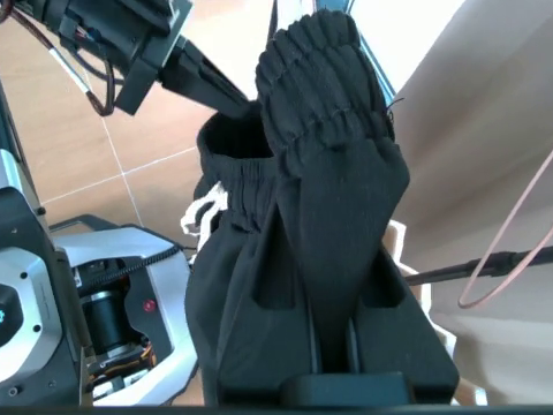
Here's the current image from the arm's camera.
**Can you see whether point <510, 38> or point <52, 111> is farther from the camera? Format: JSON**
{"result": "point <52, 111>"}

**Can you see whether point <111, 187> or point <406, 112> is farther from the camera? Format: JSON**
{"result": "point <111, 187>"}

**Compute the depth of point <446, 258> in camera coordinates. [centimetres] A rough figure will do. Format: JSON**
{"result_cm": 100}

